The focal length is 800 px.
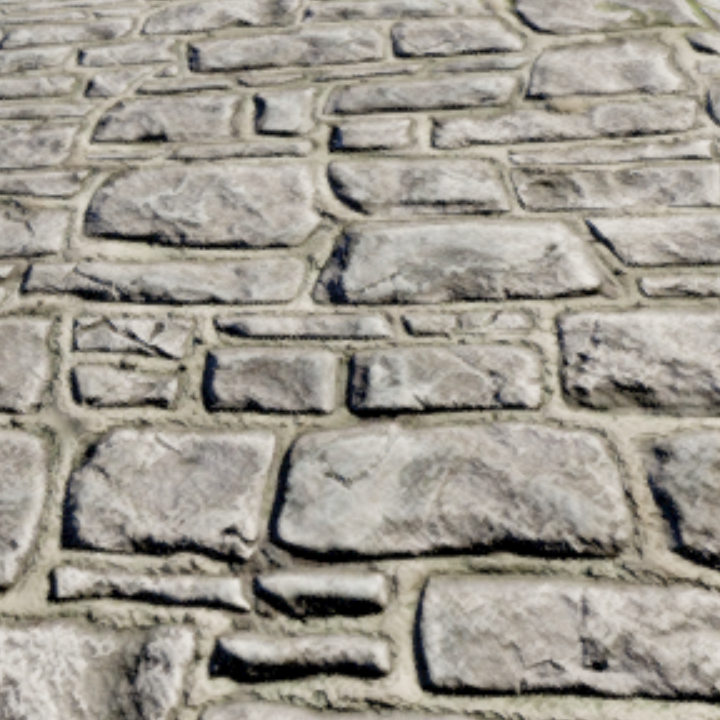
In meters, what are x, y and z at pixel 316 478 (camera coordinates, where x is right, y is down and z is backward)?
(-0.13, 0.31, -2.12)

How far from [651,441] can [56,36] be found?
3586mm

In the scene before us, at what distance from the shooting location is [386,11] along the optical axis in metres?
4.09

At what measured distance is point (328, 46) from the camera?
12.6 feet

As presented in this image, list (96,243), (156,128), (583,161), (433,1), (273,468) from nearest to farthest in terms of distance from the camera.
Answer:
1. (273,468)
2. (96,243)
3. (583,161)
4. (156,128)
5. (433,1)

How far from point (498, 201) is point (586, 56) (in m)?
1.16

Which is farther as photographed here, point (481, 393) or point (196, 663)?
point (481, 393)

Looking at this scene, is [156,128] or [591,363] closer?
[591,363]

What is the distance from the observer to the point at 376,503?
2077 millimetres

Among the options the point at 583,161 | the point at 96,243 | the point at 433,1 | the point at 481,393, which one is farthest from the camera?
the point at 433,1

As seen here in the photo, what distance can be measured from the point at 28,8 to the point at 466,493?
12.9 feet

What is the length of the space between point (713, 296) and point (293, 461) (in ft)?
4.53

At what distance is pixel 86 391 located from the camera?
2328mm

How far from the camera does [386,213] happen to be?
2.92 metres

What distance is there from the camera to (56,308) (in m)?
2.58

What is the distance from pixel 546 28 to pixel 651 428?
2.37m

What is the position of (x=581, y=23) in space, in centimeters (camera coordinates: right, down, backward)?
(99, -157, -390)

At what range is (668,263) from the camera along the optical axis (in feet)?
8.90

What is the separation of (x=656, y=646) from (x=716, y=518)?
384 millimetres

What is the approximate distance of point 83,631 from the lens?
71.5 inches

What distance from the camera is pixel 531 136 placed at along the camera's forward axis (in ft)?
10.6

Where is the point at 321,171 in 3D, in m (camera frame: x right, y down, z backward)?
(-0.17, -0.74, -3.12)
